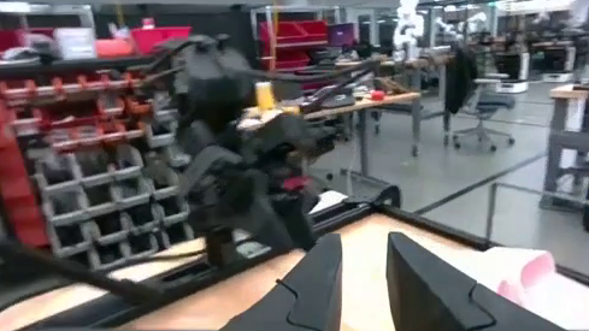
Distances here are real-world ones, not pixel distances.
### Distance from point (225, 300) to point (536, 92)?
4.74m

### Distance from point (514, 164) to point (39, 194)?
3.60m

### Distance from point (513, 149) to point (65, 51)?
3.79m

### Does point (514, 164) lie farther from the camera than point (536, 92)? Return a boolean.
False

### Which object lies further away from the lens, point (455, 185) or point (39, 194)?
Point (455, 185)

